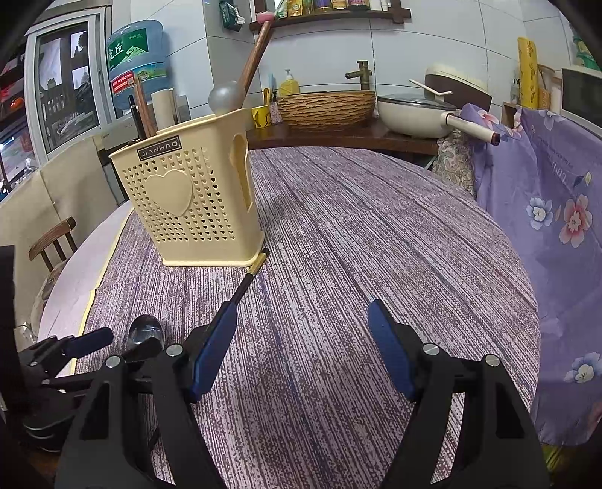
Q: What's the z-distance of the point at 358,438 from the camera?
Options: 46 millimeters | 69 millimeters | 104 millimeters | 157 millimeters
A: 104 millimeters
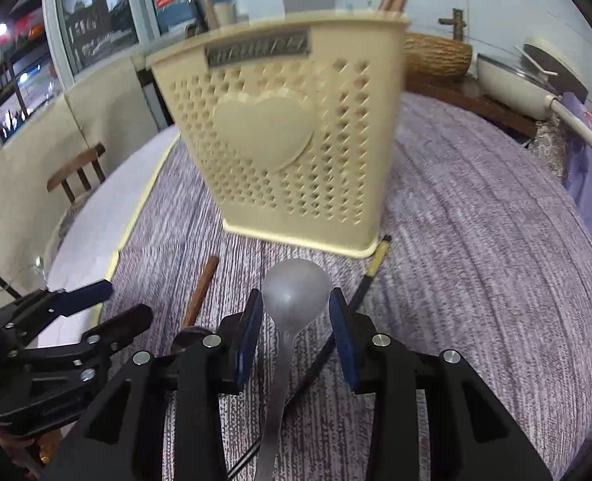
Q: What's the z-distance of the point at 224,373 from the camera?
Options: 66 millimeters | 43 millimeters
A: 66 millimeters
